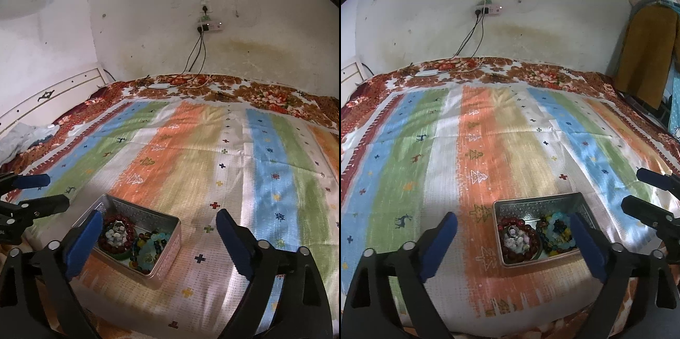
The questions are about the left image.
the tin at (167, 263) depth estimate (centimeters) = 18.3
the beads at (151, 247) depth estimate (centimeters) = 23.3
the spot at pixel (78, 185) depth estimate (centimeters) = 35.9
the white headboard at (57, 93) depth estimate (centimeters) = 82.2
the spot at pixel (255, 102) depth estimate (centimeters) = 70.2
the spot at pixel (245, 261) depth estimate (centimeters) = 6.6
